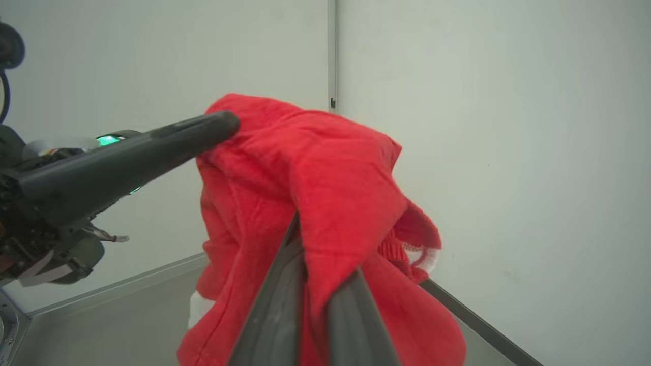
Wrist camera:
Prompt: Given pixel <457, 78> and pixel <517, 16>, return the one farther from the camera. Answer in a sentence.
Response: When pixel <457, 78> and pixel <517, 16> are compared by camera distance, the farther is pixel <457, 78>.

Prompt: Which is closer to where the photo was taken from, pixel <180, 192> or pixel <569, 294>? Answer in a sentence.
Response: Of pixel <180, 192> and pixel <569, 294>, the camera is closer to pixel <569, 294>.

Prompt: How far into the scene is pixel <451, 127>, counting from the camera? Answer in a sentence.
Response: From where the picture was taken, pixel <451, 127> is about 56.0 cm away.

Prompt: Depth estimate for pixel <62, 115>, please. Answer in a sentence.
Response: The camera is separated from pixel <62, 115> by 49.8 cm.

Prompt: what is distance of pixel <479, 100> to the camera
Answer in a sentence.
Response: Seen from the camera, pixel <479, 100> lies at a depth of 49.3 cm.

